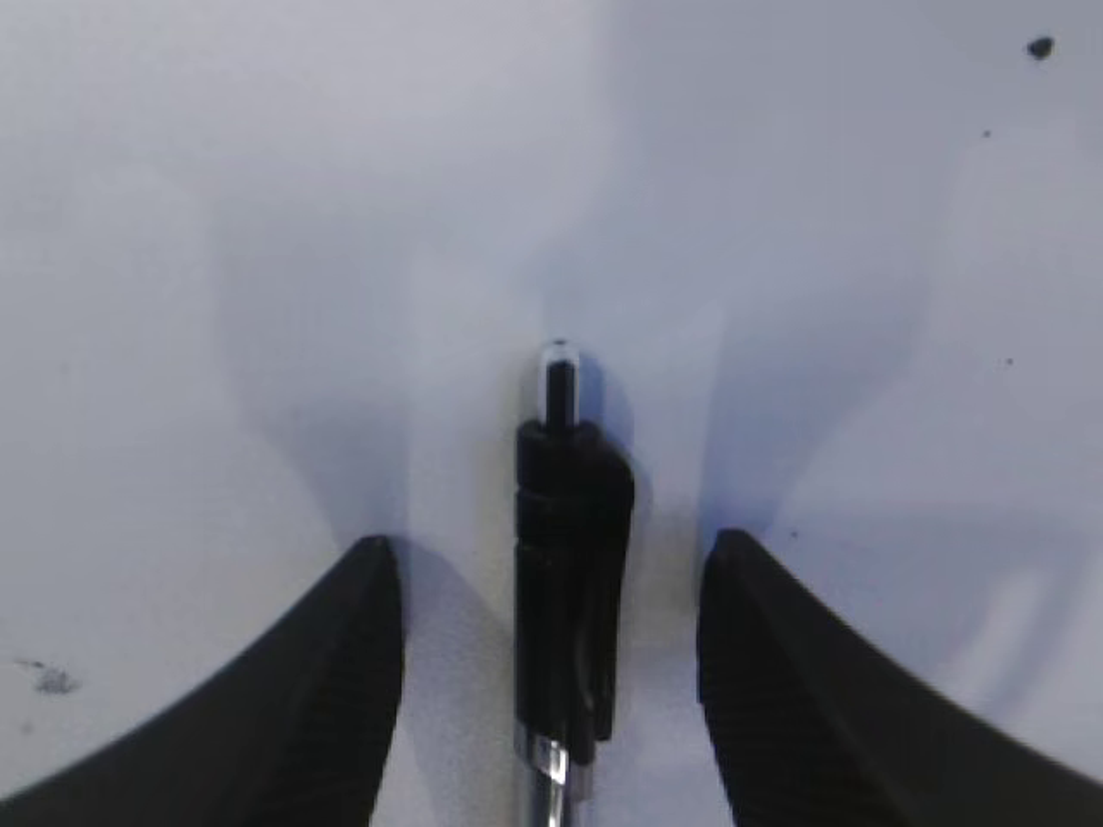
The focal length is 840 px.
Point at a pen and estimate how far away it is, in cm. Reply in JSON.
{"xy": [569, 569], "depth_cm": 11.2}
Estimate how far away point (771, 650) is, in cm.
8.9
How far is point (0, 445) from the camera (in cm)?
11.3
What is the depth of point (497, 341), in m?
0.114
